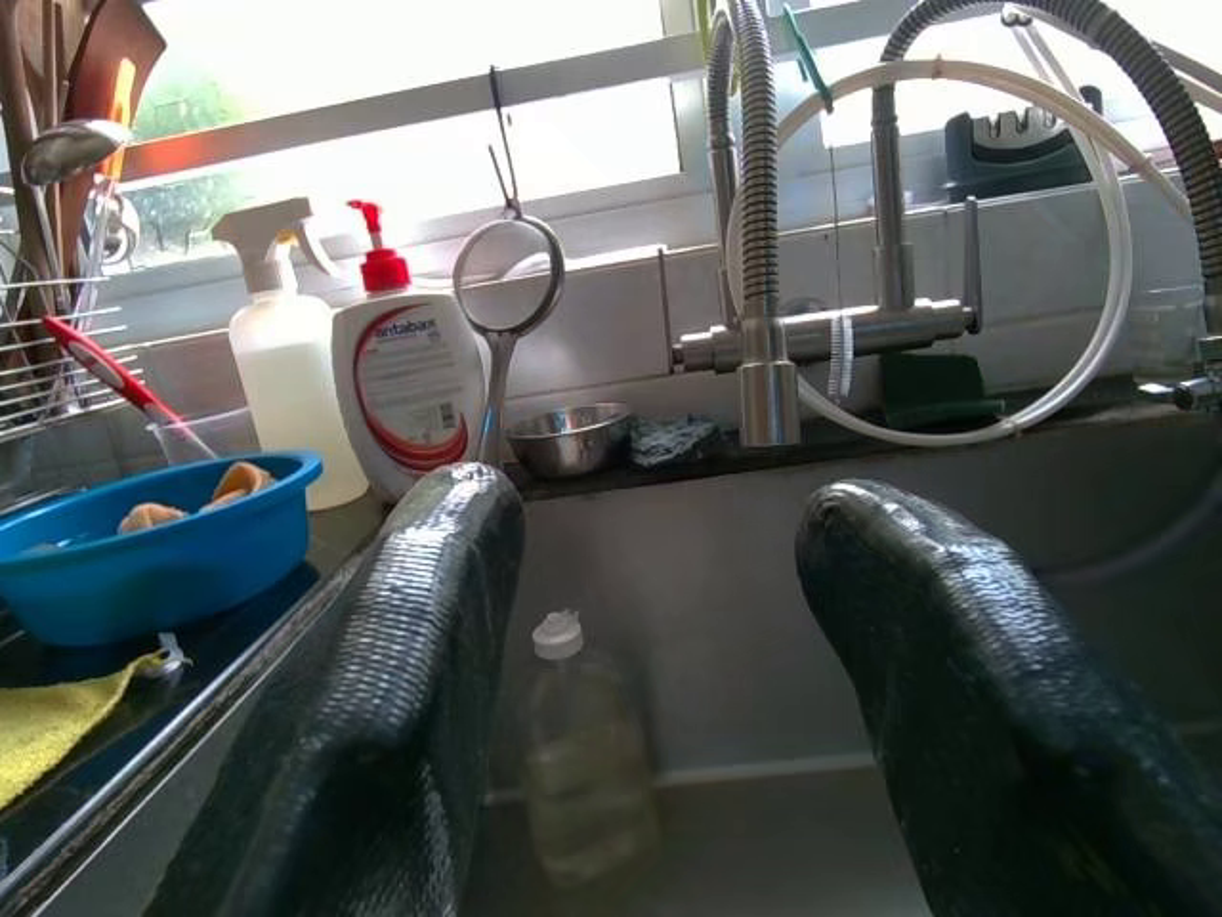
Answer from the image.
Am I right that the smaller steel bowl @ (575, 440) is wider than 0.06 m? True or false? True
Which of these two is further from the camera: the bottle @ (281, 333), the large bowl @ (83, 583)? bottle
